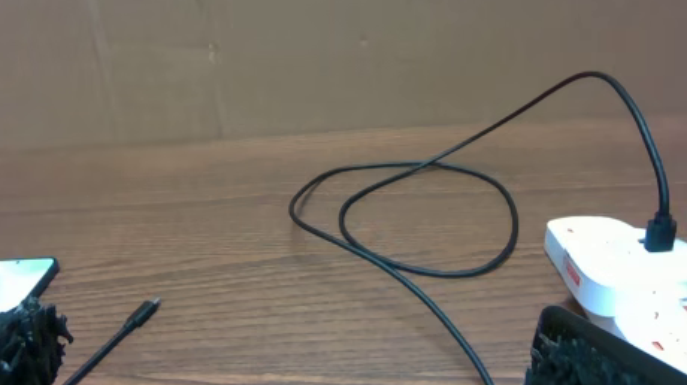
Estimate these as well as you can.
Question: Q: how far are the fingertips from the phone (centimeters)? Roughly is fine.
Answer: 41

